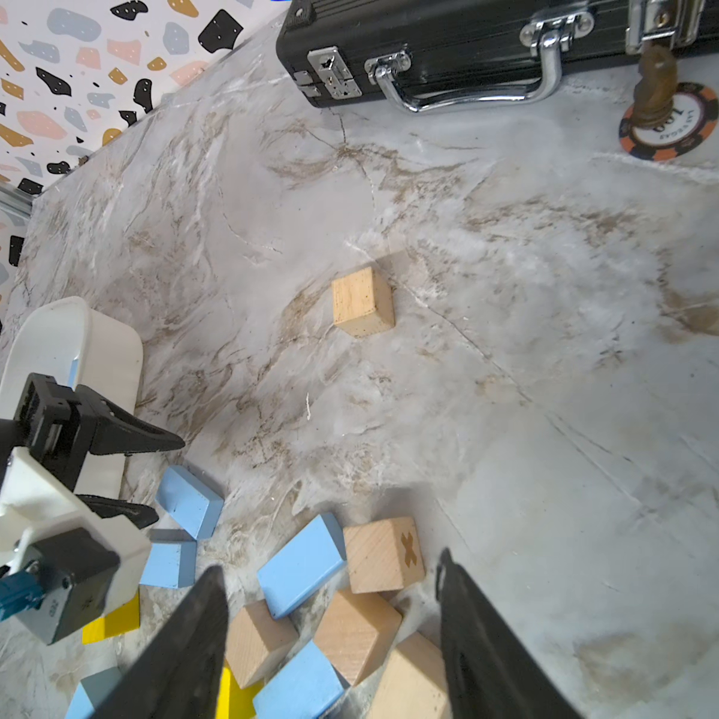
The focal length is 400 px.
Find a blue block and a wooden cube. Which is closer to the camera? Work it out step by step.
Blue block: at (313, 555), depth: about 24.0 cm
Wooden cube: at (384, 552), depth: about 20.1 cm
Depths: 20.1 < 24.0
Closer to the camera: wooden cube
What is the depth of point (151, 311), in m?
0.423
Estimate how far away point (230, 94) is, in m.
0.445
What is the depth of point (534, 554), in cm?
19.3
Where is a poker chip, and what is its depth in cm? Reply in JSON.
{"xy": [668, 141], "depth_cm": 20.3}
